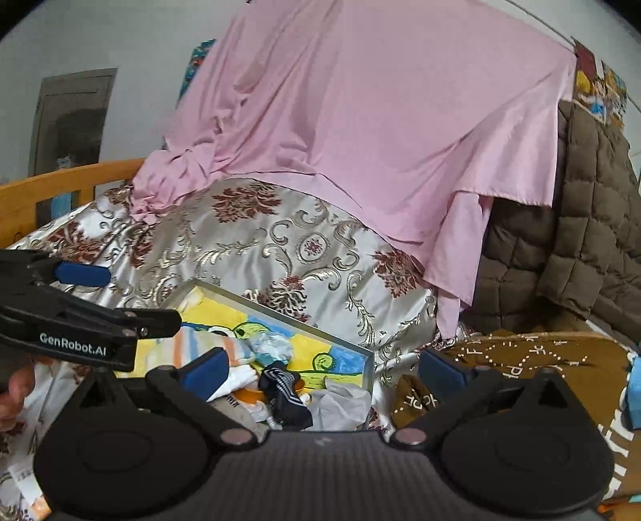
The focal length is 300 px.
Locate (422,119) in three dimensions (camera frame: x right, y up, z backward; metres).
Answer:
(0.304, 0.497, -0.793)

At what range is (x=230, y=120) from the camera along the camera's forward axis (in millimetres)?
866

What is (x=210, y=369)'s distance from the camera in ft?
0.355

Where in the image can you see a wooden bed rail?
[60, 184]

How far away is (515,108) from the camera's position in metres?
0.569

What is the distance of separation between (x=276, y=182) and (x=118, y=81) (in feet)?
3.696

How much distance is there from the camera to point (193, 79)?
0.816m

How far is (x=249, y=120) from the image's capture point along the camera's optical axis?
841mm

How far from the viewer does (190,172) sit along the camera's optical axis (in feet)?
2.483

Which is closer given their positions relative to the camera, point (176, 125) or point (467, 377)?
point (467, 377)

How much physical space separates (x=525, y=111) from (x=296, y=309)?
741 millimetres

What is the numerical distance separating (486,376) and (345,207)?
25.26 inches

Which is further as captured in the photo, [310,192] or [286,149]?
[286,149]

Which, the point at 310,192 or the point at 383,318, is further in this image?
the point at 310,192

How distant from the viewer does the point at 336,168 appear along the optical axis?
2.773 feet

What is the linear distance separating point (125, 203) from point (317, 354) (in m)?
0.597

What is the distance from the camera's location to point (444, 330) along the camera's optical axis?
1.972 ft

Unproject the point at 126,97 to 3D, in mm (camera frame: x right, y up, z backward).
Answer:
(-907, 833, -946)
